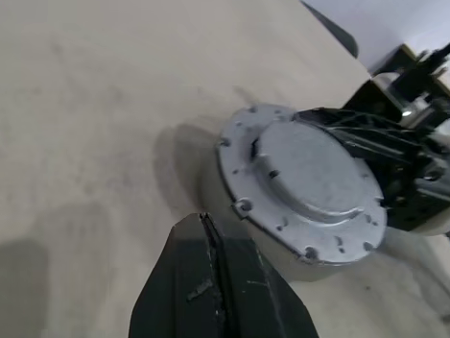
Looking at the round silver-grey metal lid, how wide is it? 9.6 cm
